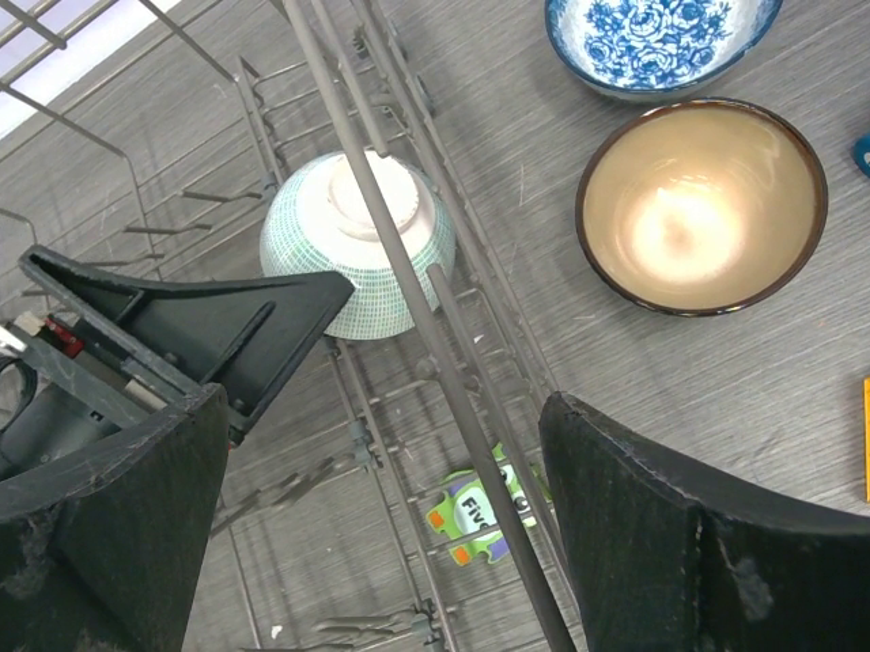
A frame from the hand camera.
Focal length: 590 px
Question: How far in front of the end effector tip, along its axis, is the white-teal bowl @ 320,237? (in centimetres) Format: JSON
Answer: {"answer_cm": 14.5}

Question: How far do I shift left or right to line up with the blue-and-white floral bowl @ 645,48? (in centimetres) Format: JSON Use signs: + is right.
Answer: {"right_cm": 15.5}

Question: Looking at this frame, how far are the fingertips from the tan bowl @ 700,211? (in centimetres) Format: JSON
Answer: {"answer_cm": 26.2}

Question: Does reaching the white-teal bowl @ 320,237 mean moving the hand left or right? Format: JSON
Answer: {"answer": "left"}

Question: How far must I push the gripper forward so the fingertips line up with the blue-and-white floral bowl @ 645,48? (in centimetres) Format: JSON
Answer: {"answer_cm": 27.8}

